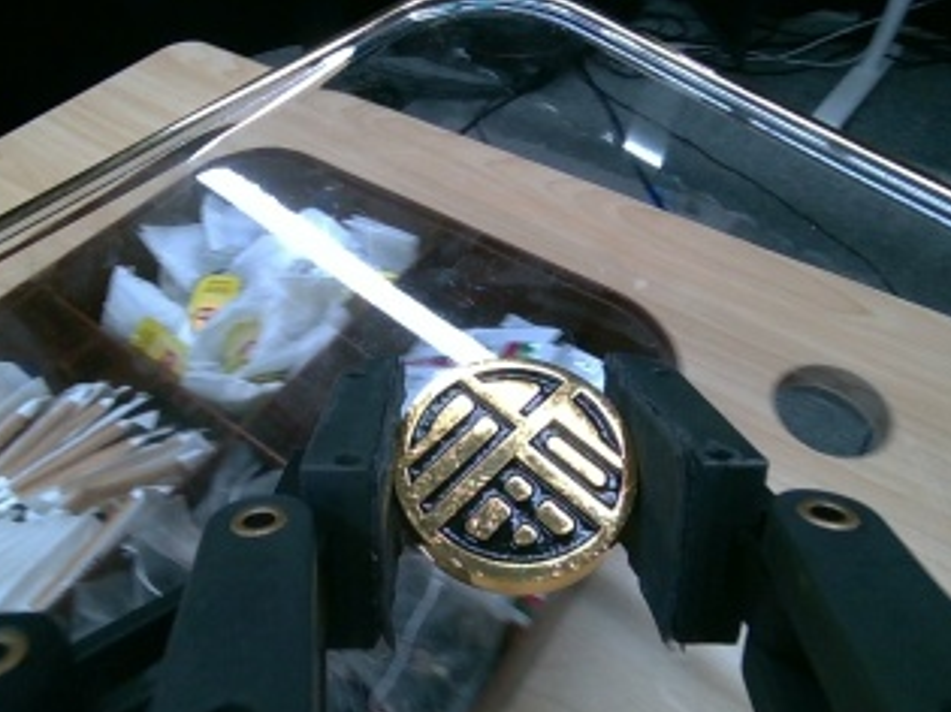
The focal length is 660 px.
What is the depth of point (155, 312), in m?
0.287
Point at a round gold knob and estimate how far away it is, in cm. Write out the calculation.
Pixel: (514, 484)
Opposite edges: (514, 360), (514, 592)
Span in pixels = 592 - 360 = 232 px
Physical span ~ 3.2 cm
Depth = focal length * physical span / span in pixels = 660 * 3.2 / 232 = 9.1 cm
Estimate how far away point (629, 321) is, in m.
0.254
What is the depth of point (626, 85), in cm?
164.0
